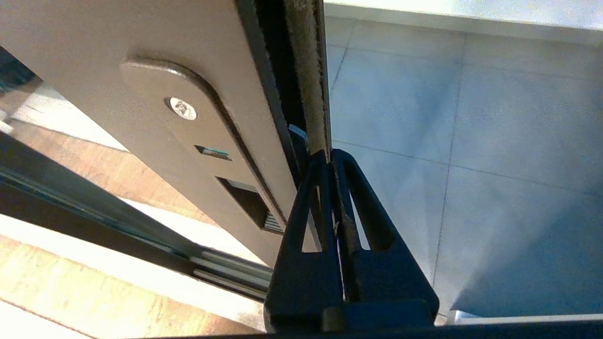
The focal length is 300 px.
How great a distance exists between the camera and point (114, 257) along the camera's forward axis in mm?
1386

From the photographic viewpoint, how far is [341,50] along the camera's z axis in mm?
1640

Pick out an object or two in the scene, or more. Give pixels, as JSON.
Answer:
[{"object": "floor track", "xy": [226, 273]}, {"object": "grey tiled balcony floor", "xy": [470, 118]}, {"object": "fuzzy sealing strip", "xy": [308, 70]}]

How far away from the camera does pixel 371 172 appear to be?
1322 mm
